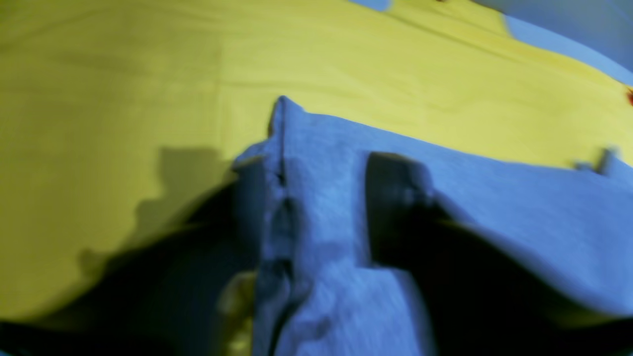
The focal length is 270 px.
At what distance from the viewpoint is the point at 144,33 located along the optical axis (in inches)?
9.04

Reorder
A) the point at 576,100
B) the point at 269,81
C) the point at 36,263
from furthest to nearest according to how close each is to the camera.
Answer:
the point at 576,100, the point at 269,81, the point at 36,263

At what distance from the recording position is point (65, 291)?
0.165 m

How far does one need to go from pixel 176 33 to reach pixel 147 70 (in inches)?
1.85

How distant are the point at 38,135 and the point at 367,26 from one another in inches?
12.23

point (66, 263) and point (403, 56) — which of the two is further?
point (403, 56)

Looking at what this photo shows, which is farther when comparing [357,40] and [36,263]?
[357,40]

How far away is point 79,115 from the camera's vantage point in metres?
0.195

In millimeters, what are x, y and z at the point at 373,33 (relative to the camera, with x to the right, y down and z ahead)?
(58, -165, 300)

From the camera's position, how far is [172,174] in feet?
0.664

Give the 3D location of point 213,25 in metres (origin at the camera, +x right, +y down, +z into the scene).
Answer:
(-0.101, -0.146, 0.251)

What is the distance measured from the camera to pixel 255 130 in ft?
0.752

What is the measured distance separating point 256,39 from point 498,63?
30.3 centimetres

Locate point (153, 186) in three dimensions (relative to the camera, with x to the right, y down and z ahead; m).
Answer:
(-0.123, 0.004, 0.196)

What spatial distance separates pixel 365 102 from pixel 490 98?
168 mm

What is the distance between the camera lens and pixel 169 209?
0.194 m

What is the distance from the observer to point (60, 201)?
177 mm

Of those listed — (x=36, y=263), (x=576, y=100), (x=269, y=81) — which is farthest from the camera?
(x=576, y=100)

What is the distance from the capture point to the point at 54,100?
0.635 feet

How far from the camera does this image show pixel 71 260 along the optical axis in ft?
0.559

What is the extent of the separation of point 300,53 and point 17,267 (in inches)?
10.56

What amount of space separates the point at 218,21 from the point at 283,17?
6.4cm
